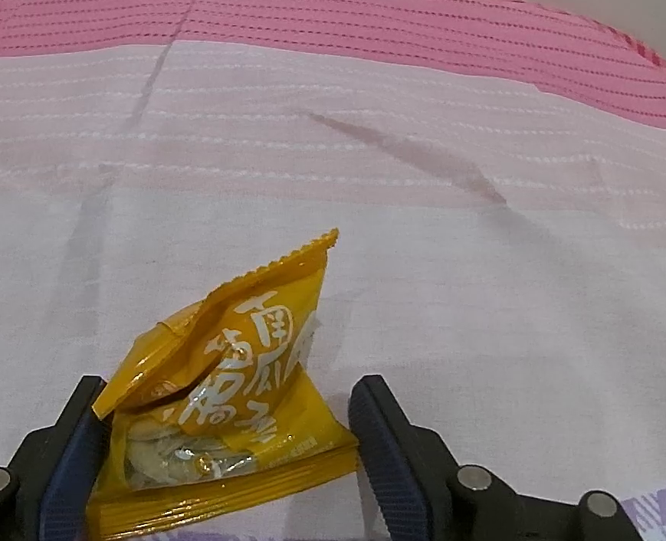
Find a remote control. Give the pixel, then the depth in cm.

I can't find the remote control in this picture.

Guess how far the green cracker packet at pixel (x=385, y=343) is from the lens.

I can't spot any green cracker packet.

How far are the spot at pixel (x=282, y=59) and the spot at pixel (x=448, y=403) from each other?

About 19.5 centimeters.

